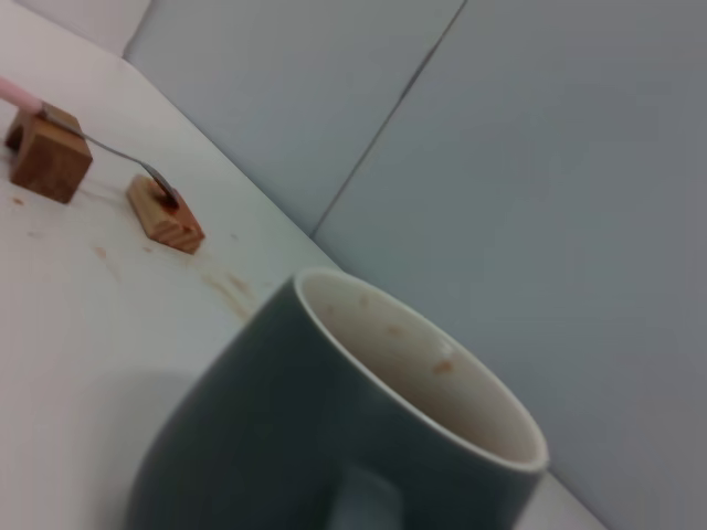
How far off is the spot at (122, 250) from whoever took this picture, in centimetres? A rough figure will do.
From the viewpoint of this photo, the spot at (122, 250) is 34 centimetres away.
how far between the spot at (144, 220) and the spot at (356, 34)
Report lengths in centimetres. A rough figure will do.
The spot at (144, 220) and the spot at (356, 34) are 34 centimetres apart.
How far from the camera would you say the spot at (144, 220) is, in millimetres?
From the viewpoint of this photo, the spot at (144, 220) is 387 millimetres away.
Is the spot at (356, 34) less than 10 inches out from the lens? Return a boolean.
False
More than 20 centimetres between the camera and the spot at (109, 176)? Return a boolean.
True
